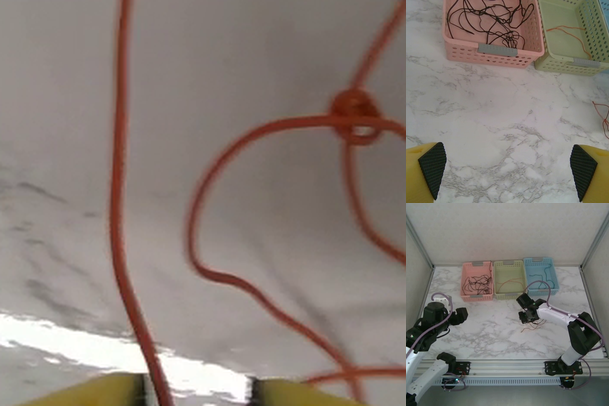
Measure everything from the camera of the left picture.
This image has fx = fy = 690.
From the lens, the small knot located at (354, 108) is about 13.0 centimeters away.
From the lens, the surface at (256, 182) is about 13.5 centimeters away.
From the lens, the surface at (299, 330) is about 14.2 centimeters away.
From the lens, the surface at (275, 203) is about 13.6 centimeters away.
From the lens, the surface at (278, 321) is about 14.2 centimeters away.
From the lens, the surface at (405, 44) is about 12.7 centimeters away.
